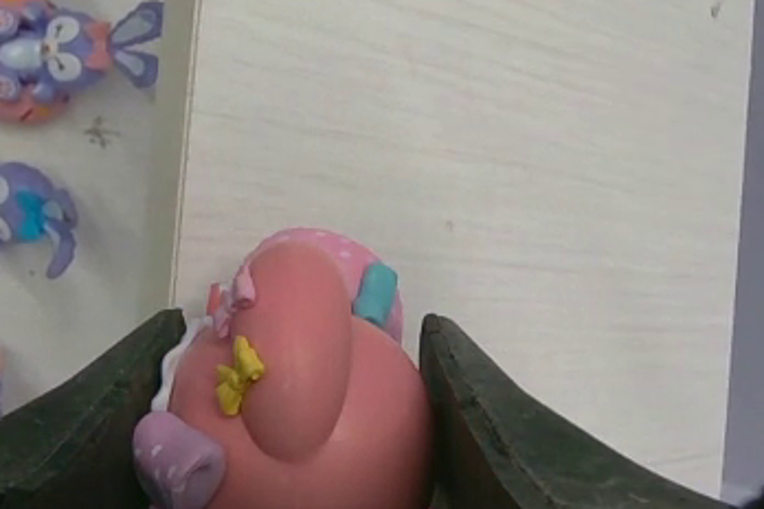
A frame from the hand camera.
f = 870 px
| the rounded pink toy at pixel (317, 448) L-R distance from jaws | right: 0.004 meters |
